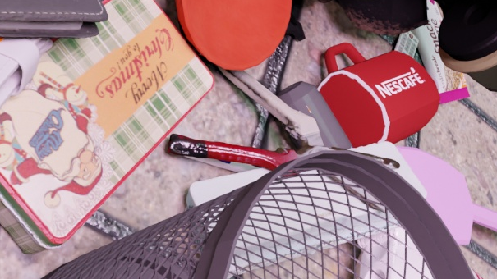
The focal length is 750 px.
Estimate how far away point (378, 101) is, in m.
0.710
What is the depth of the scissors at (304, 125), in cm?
63.4
